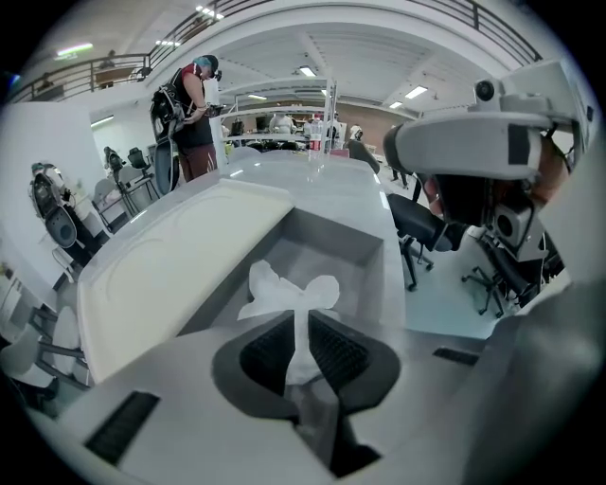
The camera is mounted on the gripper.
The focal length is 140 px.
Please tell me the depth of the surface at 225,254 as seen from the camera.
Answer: 11.4 centimetres
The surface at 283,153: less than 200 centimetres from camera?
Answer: Yes
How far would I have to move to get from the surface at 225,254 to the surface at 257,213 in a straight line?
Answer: 6.4 centimetres
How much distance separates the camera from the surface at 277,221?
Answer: 15.8 centimetres
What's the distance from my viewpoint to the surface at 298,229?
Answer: 20.6 centimetres
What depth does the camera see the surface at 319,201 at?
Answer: 34.0 centimetres
